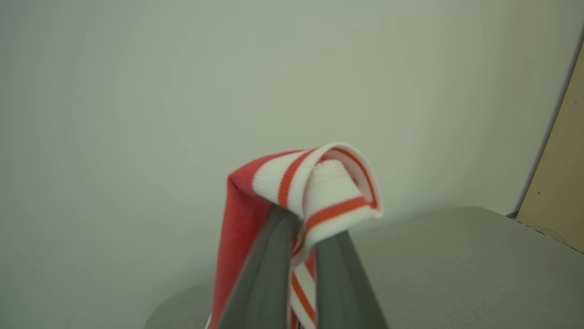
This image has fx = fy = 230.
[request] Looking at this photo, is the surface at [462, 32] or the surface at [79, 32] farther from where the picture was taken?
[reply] surface at [462, 32]
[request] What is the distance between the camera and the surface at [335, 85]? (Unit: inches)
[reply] 15.1
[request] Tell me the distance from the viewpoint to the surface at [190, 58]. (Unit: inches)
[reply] 12.3
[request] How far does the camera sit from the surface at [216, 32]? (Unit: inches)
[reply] 12.2
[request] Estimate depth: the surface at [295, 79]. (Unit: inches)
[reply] 14.2
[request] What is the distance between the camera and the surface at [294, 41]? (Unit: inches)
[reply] 13.5
